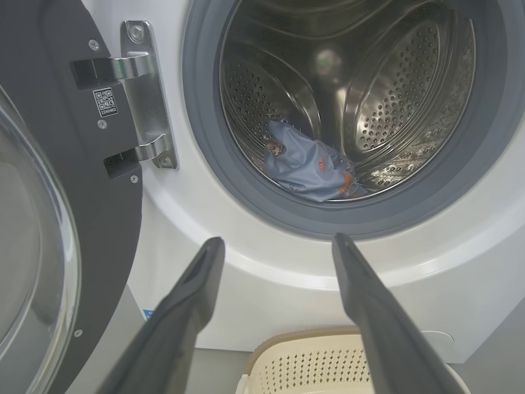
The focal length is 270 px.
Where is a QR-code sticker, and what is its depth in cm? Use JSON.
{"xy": [105, 103], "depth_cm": 19.8}
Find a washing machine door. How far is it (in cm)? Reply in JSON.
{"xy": [96, 233], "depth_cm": 22.0}
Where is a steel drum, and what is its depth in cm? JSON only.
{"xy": [403, 94], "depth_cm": 53.5}
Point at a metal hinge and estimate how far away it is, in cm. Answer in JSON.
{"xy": [145, 94], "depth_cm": 24.1}
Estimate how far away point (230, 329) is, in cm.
43.6
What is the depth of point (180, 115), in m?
0.260
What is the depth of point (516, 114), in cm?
24.6
